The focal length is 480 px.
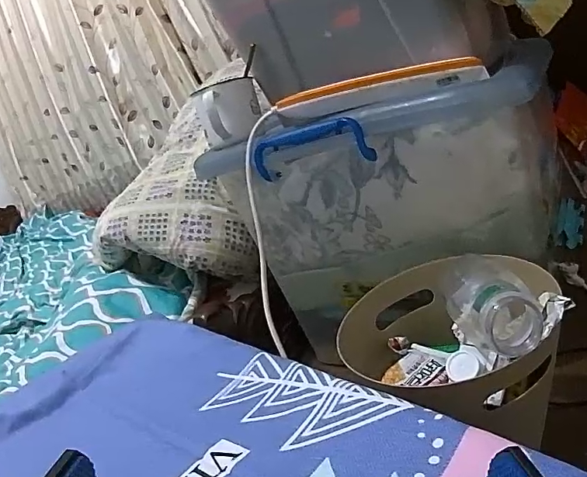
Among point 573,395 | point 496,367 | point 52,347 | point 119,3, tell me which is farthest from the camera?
point 119,3

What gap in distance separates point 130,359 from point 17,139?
208.0 cm

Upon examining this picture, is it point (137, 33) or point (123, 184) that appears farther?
point (123, 184)

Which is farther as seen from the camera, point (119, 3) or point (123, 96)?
point (123, 96)

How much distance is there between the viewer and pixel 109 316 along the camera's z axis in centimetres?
78.5

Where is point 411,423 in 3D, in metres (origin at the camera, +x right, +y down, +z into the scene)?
(0.075, 0.114, 0.278)

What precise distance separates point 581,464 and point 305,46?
59.3 cm

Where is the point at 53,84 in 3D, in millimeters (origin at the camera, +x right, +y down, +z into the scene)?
(-987, -691, 1771)

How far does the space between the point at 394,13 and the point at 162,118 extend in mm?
1231

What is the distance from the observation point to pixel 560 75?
3.422ft

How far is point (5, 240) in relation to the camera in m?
2.10

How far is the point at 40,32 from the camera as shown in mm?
1678

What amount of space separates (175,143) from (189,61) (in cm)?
64.3

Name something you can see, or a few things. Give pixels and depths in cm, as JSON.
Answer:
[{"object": "bin", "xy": [540, 371], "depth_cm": 34.5}]

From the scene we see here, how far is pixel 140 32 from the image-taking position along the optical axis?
143.8cm

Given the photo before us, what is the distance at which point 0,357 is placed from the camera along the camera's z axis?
36.85 inches

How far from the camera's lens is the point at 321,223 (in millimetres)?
613

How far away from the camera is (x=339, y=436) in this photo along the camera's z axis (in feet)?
0.98
